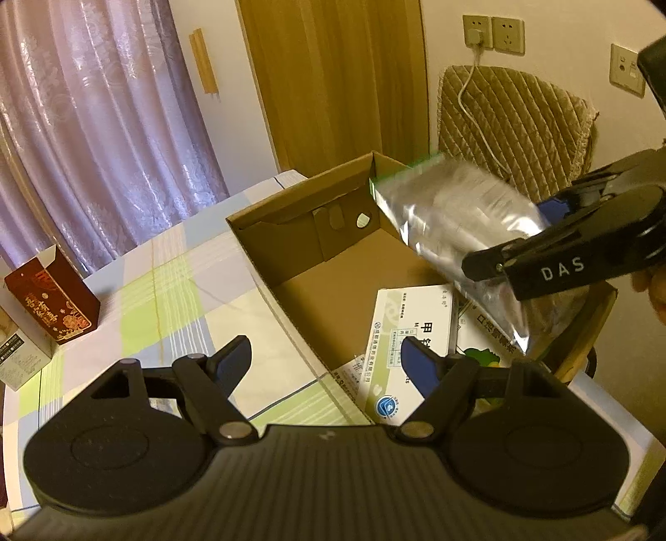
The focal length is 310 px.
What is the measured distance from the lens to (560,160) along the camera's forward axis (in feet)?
1.556

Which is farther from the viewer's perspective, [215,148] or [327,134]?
[215,148]

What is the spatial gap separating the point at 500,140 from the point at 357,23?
42.2cm

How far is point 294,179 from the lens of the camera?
627 millimetres

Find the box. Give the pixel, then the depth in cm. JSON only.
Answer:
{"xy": [267, 258], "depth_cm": 37.9}

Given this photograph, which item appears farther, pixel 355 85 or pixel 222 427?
pixel 355 85

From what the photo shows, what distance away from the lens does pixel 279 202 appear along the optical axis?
1.131 ft

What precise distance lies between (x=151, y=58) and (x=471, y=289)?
1377mm

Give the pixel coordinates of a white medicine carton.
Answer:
[409, 332]

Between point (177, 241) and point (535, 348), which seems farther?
point (177, 241)

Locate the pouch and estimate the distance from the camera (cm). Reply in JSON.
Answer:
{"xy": [453, 215], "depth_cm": 19.6}

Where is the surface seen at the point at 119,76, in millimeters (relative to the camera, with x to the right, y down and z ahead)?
(-843, -767, 871)

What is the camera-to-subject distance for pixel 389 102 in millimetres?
716

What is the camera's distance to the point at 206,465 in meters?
0.048

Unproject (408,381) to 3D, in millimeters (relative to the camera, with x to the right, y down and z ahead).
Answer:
(63, 91, 226)

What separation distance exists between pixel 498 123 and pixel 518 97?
0.283ft

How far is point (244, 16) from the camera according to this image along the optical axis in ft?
1.399

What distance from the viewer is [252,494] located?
42 mm

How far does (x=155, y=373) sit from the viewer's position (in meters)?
0.085

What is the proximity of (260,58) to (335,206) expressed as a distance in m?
0.370
